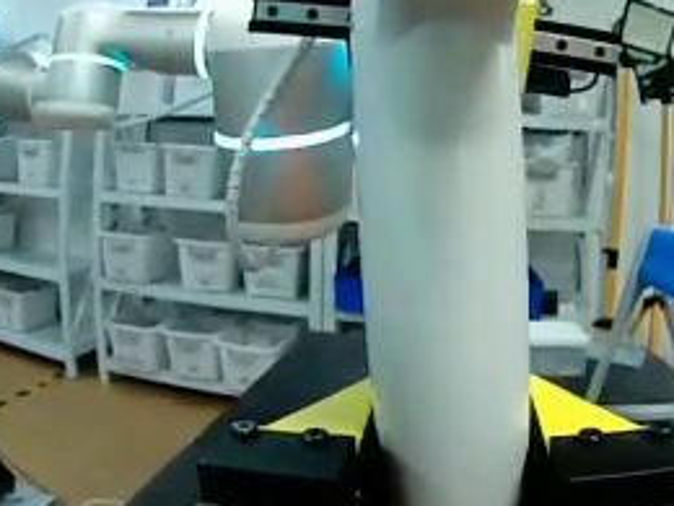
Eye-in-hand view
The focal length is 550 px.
What's the range from the camera to the point at (670,6) (metres)? Round it. Answer: 2.3 m.
What's the front-to-back distance from the point at (289,271) to the point at (92,323), relative to the camera (metres)? Round it. Answer: 0.5 m.
Out of the point at (206,317) and the point at (626,110), which one is the farther away? Answer: The point at (206,317).
